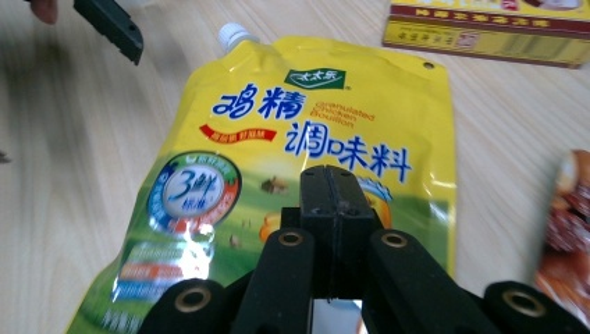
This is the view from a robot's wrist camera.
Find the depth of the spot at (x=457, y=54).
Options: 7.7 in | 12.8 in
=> 7.7 in
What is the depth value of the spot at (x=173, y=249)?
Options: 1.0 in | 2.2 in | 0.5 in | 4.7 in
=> 4.7 in
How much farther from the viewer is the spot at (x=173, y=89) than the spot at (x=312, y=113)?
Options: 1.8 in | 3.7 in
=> 1.8 in
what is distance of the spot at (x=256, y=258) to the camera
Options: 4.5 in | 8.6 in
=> 4.5 in
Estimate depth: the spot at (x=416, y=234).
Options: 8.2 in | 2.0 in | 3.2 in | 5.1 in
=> 5.1 in
